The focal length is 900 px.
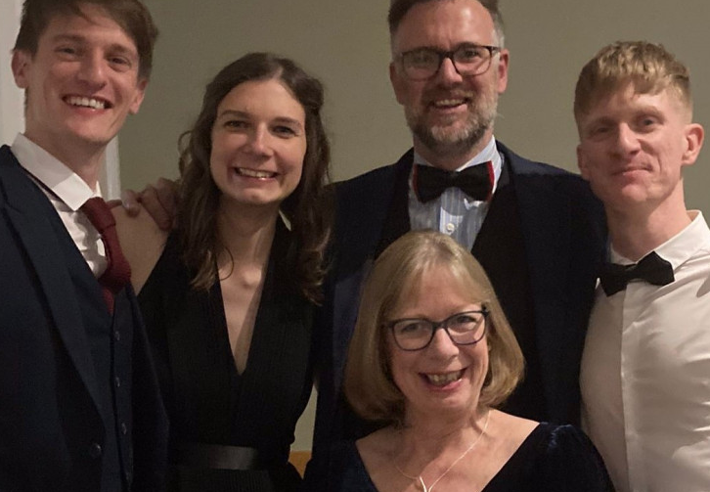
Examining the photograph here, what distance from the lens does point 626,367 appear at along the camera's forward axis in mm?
1724

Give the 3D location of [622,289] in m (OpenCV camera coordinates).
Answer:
(0.53, 0.09, 1.77)

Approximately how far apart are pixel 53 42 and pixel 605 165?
1078 millimetres

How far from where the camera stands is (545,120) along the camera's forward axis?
12.4ft

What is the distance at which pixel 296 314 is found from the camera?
6.40ft

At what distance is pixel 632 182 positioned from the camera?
172 centimetres

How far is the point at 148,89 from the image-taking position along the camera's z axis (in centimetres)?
382

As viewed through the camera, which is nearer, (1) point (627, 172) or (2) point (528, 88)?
(1) point (627, 172)

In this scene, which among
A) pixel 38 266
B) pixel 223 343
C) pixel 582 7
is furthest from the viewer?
pixel 582 7

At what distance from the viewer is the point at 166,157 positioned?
3864 millimetres

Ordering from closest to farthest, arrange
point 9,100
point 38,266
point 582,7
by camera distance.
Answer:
point 38,266
point 9,100
point 582,7

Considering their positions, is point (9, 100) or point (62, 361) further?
point (9, 100)

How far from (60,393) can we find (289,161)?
68 cm

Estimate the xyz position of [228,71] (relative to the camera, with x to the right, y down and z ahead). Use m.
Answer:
(-0.27, -0.38, 1.97)

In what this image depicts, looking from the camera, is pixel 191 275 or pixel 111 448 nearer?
pixel 111 448

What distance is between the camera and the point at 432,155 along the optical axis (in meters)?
2.16

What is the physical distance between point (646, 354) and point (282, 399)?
74 centimetres

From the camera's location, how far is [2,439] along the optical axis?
5.03ft

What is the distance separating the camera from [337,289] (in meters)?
1.97

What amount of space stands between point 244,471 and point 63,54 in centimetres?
89

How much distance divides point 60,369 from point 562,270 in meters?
1.03

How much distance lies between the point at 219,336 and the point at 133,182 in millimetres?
2130

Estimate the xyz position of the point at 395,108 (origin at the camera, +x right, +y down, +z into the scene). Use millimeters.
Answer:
(171, -578, 3810)
